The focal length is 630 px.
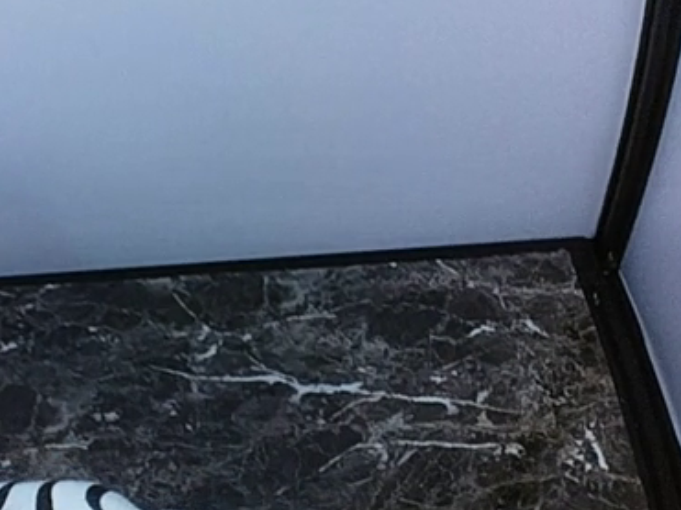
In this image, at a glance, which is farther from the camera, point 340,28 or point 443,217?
point 443,217

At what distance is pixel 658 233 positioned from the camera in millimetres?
569

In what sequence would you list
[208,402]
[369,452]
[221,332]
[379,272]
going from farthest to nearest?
[379,272]
[221,332]
[208,402]
[369,452]

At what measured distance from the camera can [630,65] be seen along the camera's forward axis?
20.59 inches

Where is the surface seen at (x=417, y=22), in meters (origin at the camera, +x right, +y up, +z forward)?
(0.068, 0.189, 0.494)

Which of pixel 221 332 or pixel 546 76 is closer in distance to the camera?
pixel 546 76

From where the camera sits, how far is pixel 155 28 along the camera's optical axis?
1.582ft

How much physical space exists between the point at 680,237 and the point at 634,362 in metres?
0.13

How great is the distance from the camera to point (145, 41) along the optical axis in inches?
19.30

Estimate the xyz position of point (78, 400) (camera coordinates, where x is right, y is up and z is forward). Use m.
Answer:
(-0.238, -0.135, 0.530)

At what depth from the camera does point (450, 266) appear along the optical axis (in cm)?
62.5

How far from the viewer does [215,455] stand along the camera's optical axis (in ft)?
1.61

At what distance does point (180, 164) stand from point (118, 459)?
279 millimetres

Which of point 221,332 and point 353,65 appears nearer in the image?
point 353,65

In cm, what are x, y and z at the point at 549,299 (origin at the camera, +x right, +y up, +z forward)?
(20.3, -4.2, 58.7)

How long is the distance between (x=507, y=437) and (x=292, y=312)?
0.760 feet

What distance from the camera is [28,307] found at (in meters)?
0.61

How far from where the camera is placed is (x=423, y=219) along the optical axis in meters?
0.64

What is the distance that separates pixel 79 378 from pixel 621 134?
0.57m

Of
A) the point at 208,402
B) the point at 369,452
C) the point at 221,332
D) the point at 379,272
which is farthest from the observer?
the point at 379,272

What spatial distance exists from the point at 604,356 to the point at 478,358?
0.393 ft

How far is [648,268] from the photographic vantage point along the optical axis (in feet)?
1.95

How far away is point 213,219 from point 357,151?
16.3cm
